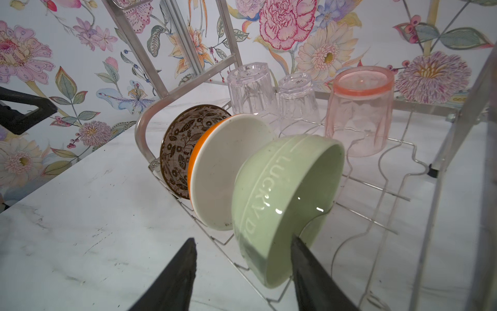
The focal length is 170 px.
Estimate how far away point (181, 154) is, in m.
0.239
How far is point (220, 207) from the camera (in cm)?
17.8
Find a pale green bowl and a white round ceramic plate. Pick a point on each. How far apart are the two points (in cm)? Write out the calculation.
Pale green bowl: at (287, 182), depth ≈ 9.9 cm
White round ceramic plate: at (242, 133), depth ≈ 18.0 cm
Offset in the image plane ≈ 4.1 cm
Depth offset = 18.0 - 9.9 = 8.1 cm
Total distance = √(offset in the image plane² + depth offset²) = √(4.1² + 8.1²) = 9.1 cm
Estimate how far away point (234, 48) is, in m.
0.321
